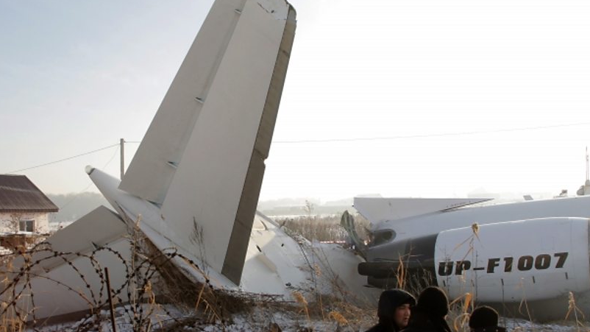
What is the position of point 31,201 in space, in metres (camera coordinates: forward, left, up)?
(28.04, 12.73, -1.70)

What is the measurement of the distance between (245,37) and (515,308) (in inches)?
186

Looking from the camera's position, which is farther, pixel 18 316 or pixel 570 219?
pixel 570 219

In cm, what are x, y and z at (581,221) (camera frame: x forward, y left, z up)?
(678, -343, -67)

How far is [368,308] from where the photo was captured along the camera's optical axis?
652cm

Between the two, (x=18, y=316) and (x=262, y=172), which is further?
(x=262, y=172)

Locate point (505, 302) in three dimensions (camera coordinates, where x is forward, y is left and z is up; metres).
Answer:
(7.05, -2.60, -1.69)

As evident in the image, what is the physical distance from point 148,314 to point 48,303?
395 centimetres

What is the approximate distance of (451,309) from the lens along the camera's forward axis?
6.22 meters

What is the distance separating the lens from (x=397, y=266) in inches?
310

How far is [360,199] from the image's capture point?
32.4ft

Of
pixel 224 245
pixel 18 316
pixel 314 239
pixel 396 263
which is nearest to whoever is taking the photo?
pixel 18 316

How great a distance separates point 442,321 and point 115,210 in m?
4.43

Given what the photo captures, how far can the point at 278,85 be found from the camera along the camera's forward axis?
21.1 feet

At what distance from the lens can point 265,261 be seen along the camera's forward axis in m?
6.81

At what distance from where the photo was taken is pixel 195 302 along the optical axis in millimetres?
6300

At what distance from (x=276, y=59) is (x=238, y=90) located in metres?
0.57

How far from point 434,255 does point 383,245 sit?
1270 millimetres

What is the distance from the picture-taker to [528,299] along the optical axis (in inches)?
268

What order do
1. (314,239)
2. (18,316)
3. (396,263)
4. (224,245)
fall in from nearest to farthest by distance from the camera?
(18,316), (224,245), (396,263), (314,239)

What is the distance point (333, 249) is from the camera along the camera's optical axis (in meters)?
8.72

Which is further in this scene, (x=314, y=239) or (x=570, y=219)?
(x=314, y=239)

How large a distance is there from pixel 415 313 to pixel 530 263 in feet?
14.5
